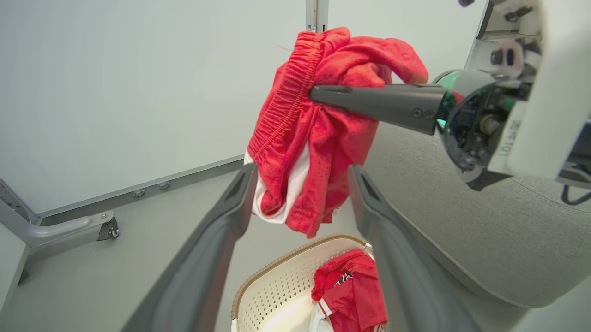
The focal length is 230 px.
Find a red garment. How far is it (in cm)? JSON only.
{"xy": [333, 59], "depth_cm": 15.3}
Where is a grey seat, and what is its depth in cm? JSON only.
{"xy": [503, 234], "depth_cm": 37.2}
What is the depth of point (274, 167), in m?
0.163
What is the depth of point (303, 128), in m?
0.159
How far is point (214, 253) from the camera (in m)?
0.066
